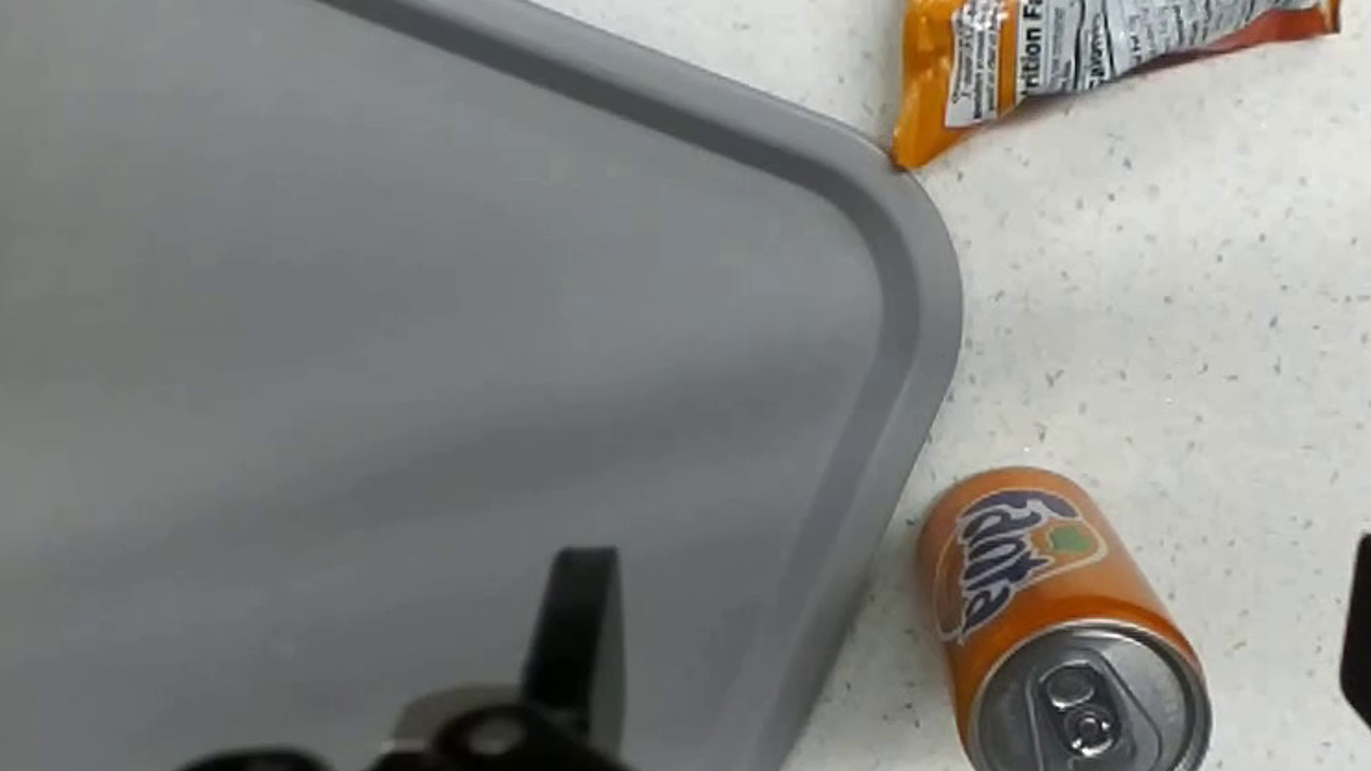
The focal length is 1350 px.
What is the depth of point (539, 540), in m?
0.401
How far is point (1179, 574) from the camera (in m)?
0.401
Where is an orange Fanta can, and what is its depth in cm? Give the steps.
Pixel: (1046, 590)
Opposite edges: (950, 676), (1170, 617)
Apparent span = √((1170 − 950)² + (676 − 617)²) = 228 px
Real span ≈ 5.0 cm
Distance from the camera = focal length × real span / apparent span = 1350 × 5.0 / 228 = 29.6 cm
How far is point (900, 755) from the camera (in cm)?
42.2
